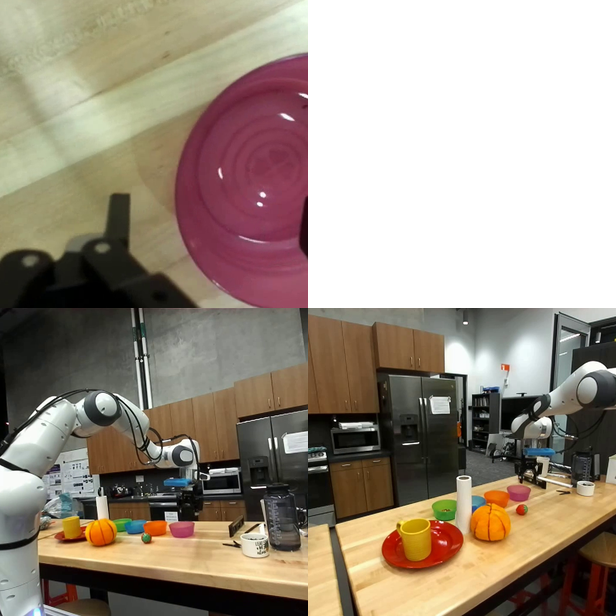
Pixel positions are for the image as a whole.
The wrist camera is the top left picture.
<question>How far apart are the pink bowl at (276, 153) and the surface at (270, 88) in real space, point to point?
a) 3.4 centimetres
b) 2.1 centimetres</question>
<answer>a)</answer>
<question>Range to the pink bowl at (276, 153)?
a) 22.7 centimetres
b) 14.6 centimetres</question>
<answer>a)</answer>
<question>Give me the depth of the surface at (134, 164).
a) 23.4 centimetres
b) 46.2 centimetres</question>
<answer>a)</answer>
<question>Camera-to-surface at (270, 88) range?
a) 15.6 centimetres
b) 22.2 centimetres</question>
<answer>b)</answer>
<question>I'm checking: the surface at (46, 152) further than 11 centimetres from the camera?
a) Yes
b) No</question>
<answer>a)</answer>
